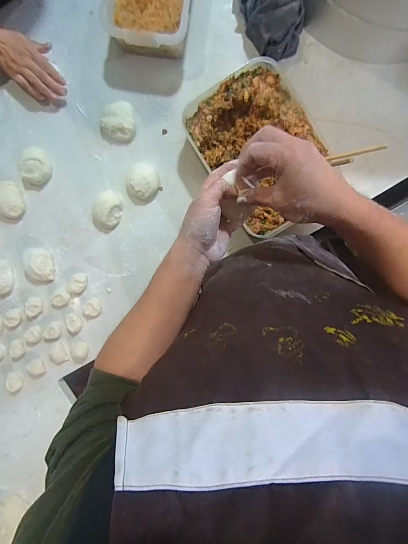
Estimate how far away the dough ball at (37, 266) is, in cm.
66.3
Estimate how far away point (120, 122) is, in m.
0.60
